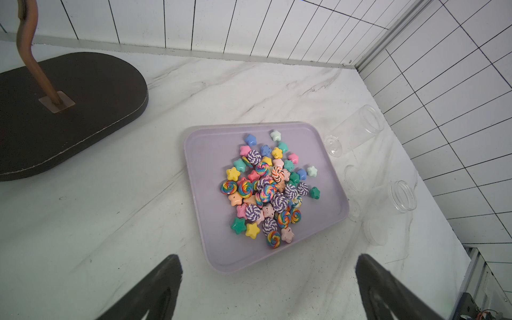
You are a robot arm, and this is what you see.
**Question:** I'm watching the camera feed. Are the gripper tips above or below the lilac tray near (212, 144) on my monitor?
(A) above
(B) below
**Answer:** (B)

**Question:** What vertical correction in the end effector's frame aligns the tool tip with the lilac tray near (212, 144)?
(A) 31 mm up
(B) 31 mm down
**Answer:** (B)

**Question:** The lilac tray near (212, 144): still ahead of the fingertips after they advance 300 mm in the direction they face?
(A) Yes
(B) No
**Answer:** (B)

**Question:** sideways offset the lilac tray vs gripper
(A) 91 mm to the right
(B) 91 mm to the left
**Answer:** (B)

